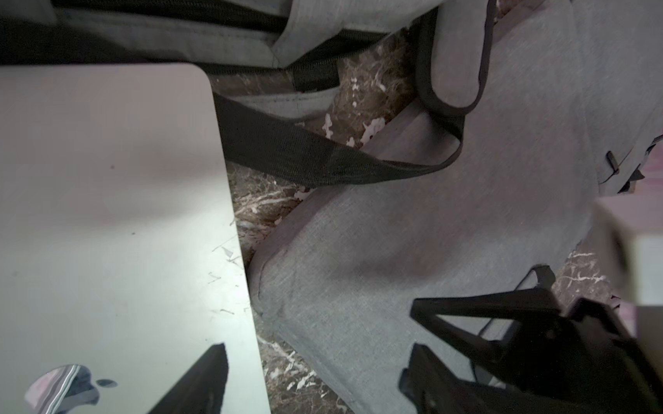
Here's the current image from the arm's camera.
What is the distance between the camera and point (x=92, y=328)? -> 13.5cm.
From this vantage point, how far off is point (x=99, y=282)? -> 13.2cm.
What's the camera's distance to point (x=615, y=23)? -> 29.3cm.
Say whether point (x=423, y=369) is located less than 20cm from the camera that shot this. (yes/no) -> Yes.
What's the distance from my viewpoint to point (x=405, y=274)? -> 21.3cm.
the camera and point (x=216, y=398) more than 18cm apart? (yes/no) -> No.
